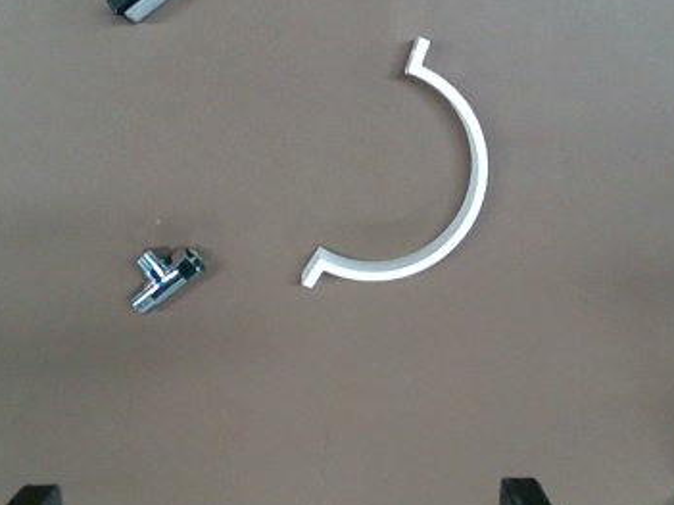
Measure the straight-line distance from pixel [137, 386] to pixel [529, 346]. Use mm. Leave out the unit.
306

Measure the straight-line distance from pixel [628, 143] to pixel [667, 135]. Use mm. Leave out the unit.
29

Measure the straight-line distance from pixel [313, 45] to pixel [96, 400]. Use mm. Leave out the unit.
318

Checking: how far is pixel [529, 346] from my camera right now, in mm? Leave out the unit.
584

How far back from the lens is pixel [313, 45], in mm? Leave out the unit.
524

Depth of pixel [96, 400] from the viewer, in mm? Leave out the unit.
581

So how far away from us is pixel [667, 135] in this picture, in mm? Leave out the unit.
549

